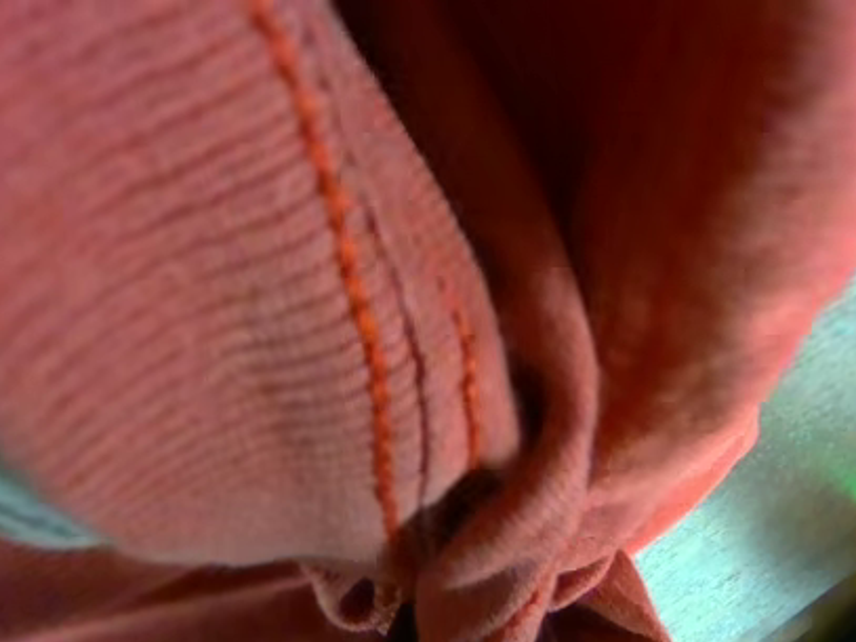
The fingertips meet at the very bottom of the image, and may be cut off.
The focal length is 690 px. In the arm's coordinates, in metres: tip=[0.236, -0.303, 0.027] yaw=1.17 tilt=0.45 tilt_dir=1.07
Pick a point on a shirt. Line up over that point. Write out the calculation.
Shirt: at (223, 272)
Going straight down, the gripper lands at: (376, 461)
Error right in the image ≈ -0.024 m
Error up in the image ≈ 0.054 m
Image right, in the arm's axes = (cos(yaw), sin(yaw)) = (cos(1.17), sin(1.17)) = (0.390, 0.921)
Image up, in the arm's axes = (-sin(yaw), cos(yaw)) = (-0.921, 0.390)
Move = error right * image right + error up * image up = -0.024 * (0.390, 0.921) + 0.054 * (-0.921, 0.390) = (-0.059, -0.001) m
Target = tip + move = (0.236, -0.303) + (-0.059, -0.001) = (0.177, -0.304) m
Distance to move = sqrt((-0.059)^2 + (-0.001)^2) = 0.059 m
Lined up already (within 0.02 m)? 0.059 >= 0.02, so no
